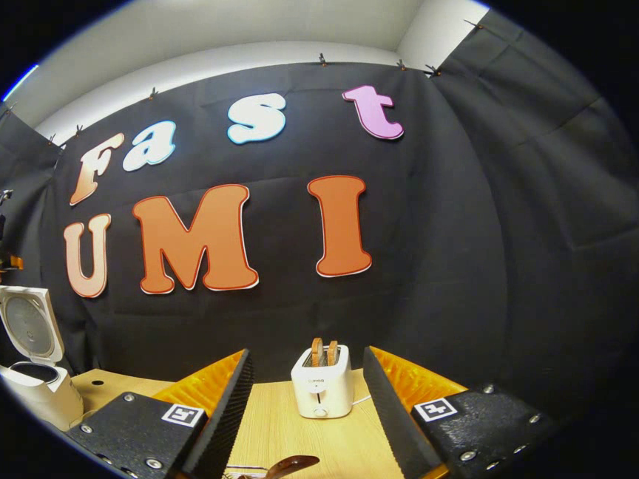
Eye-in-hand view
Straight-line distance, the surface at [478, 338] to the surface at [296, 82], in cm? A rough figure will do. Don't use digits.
one hundred twenty-one centimetres
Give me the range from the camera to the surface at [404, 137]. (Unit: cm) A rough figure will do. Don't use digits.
seventy-two centimetres
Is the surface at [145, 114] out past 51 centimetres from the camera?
yes
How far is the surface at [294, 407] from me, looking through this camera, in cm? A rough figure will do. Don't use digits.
forty-six centimetres
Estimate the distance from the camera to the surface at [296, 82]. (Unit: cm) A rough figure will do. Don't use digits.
seventy-one centimetres
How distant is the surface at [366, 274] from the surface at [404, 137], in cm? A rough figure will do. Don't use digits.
fifty-five centimetres
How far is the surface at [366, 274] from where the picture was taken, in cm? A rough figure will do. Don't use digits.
sixty-six centimetres
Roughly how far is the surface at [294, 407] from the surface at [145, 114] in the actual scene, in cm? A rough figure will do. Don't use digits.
one hundred thirty centimetres
